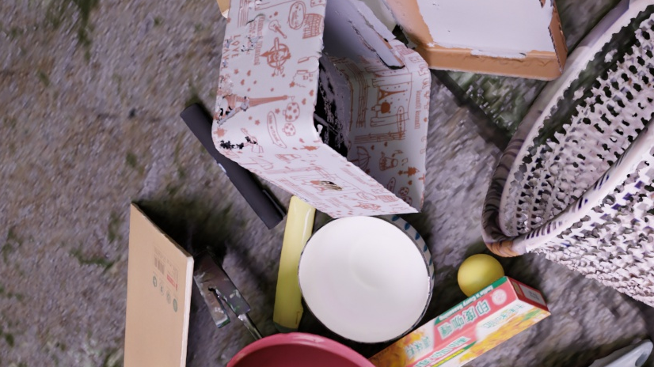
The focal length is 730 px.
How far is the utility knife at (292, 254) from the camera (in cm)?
67.0
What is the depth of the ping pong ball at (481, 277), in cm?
62.7
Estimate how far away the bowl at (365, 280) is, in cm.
63.6
